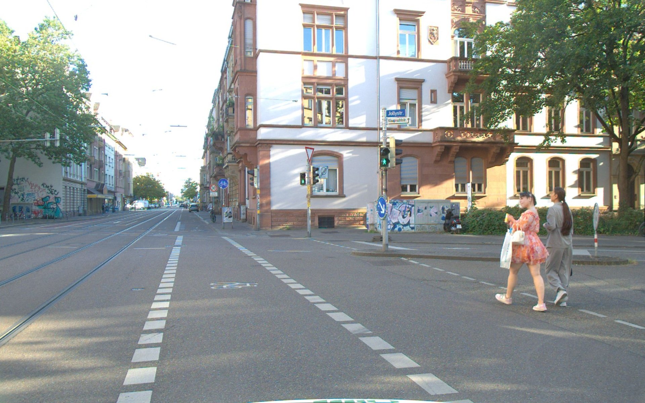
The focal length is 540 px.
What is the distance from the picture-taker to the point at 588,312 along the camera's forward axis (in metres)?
7.79

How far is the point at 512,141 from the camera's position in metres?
33.4

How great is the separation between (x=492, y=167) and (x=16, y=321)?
3073 cm

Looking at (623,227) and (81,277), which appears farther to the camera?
(623,227)

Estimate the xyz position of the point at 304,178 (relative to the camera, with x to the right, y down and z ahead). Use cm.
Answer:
(-135, -109, 3113)

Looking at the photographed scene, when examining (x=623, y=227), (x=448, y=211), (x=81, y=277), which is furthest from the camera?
(x=448, y=211)

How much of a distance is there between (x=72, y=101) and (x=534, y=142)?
43138 millimetres

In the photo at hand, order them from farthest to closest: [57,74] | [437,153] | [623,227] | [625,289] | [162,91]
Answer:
[57,74], [437,153], [623,227], [162,91], [625,289]

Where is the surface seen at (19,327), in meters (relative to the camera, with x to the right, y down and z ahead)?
(-4.00, 1.60, 7.02)

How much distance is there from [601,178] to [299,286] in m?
32.6

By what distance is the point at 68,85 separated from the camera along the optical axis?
5297 centimetres

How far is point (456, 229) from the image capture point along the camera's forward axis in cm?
2644

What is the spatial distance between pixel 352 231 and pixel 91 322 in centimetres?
2176

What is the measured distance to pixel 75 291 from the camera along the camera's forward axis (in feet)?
32.2

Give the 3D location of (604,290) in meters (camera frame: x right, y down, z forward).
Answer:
(4.94, 1.57, 9.68)

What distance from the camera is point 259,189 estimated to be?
3037cm

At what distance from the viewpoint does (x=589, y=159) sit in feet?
119

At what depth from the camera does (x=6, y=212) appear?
53816 millimetres

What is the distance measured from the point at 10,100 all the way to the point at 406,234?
52202 mm

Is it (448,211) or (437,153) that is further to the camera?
(437,153)

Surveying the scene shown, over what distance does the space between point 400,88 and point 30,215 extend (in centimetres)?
4624

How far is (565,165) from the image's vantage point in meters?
35.6

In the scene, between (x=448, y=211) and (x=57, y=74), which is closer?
(x=448, y=211)
